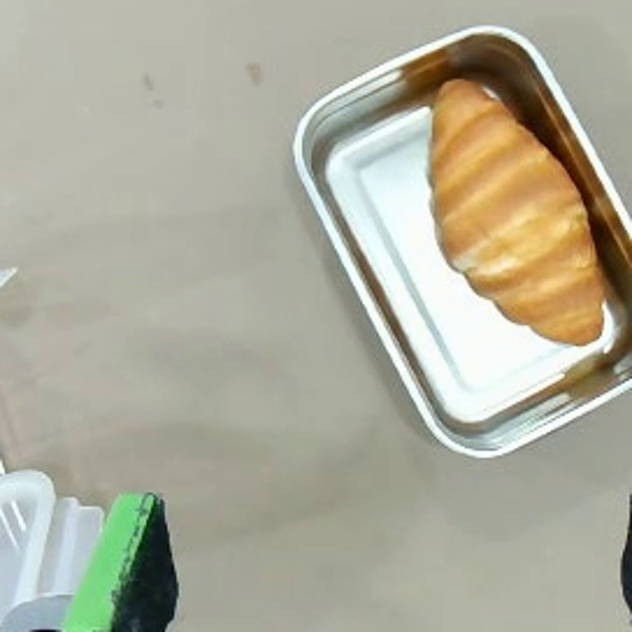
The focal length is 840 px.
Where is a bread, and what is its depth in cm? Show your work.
Position in the image: (507, 207)
Edge pixels: (480, 88), (539, 334)
Span in the image = √((539 - 480)² + (334 - 88)²) = 253 px
Real span ≈ 12.5 cm
Distance from the camera = focal length × real span / span in the image = 840 × 12.5 / 253 = 41.5 cm
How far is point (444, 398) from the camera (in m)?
0.424
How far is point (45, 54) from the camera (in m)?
0.443
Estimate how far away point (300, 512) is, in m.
0.424
